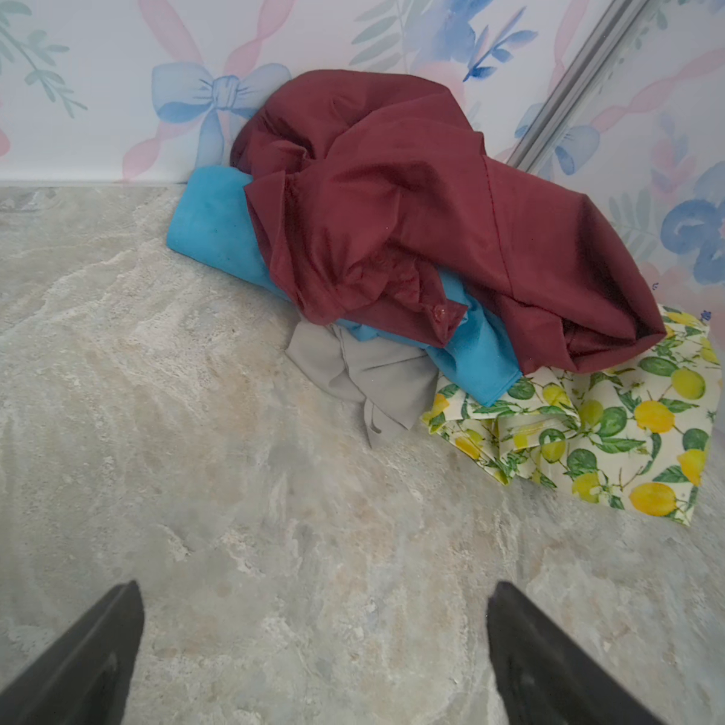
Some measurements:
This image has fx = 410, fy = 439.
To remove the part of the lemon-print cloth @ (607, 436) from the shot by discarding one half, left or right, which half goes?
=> Right.
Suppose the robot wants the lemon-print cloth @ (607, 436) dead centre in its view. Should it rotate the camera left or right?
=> Right.
